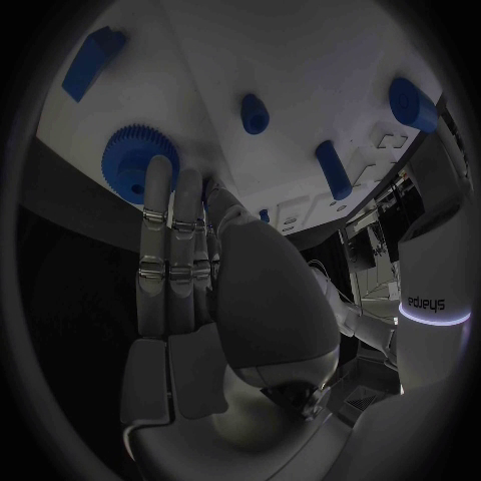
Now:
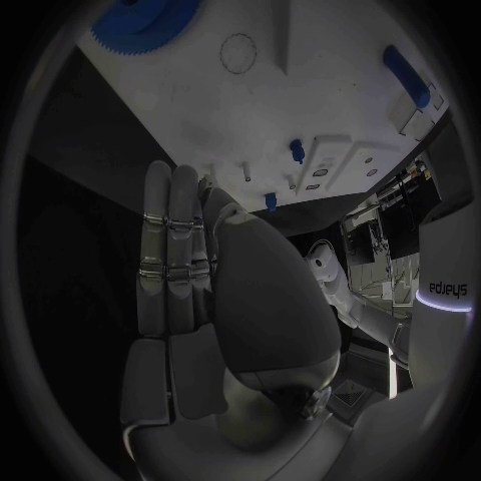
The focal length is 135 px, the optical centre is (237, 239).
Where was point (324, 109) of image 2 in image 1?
[278, 189]
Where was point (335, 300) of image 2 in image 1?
hidden
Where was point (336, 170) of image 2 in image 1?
[306, 213]
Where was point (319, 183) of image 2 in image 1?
[292, 225]
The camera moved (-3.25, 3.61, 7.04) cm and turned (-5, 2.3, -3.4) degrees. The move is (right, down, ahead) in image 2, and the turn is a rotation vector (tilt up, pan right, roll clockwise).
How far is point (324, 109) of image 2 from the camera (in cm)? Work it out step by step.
Same point in image 1: (278, 189)
Lens distortion: too large to triangulate
Depth by eye ≈ 8.8 cm
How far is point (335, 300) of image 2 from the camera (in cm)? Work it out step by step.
Same point in image 1: hidden, so can't triangulate
Depth by eye ≈ 35.9 cm
